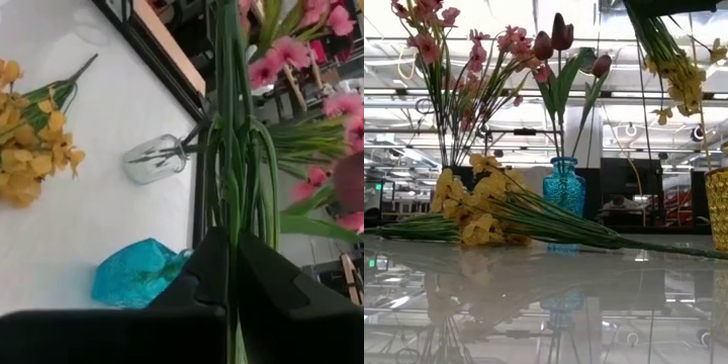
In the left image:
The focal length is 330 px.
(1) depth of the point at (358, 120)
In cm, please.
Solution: 26.6 cm
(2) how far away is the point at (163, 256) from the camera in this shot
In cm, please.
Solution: 35.8 cm
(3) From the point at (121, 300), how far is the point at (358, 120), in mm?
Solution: 291 mm
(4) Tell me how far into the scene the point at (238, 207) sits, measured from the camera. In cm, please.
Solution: 10.5 cm
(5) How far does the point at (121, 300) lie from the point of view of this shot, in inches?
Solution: 13.9 in
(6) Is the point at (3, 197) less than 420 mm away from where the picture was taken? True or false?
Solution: true
